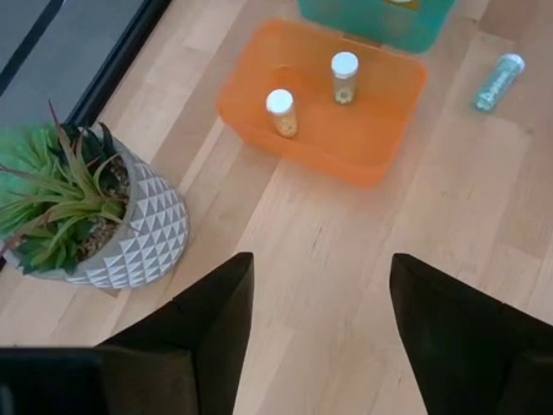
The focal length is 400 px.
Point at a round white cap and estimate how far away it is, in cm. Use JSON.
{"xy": [280, 97], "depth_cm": 39.4}
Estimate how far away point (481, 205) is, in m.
0.40
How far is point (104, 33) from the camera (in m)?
1.64
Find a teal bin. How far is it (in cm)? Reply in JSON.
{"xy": [343, 9], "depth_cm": 44.7}
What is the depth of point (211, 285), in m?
0.09
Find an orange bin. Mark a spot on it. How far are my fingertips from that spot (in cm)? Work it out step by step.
Where the fingertips would meet: pixel (322, 277), depth ≈ 11.0 cm
Orange bin: pixel (346, 143), depth ≈ 44.1 cm
Ahead = object depth - fingertip depth = 44.1 - 11.0 = 33.1 cm
Right of the fingertips ≈ 5.8 cm
Down from the fingertips ≈ -9.2 cm
Distance = √(ahead² + right² + down²) = √(33.1² + 5.8² + (-9.2)²) = 34.8 cm
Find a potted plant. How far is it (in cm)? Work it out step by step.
Position in the image: (82, 212)
Edge pixels: (21, 267), (128, 150)
Apparent span = √((128 - 21)² + (267 - 150)²) = 159 px
Actual span ≈ 12.3 cm
Depth = focal length · actual span / apparent span = 400 · 12.3 / 159 = 30.9 cm
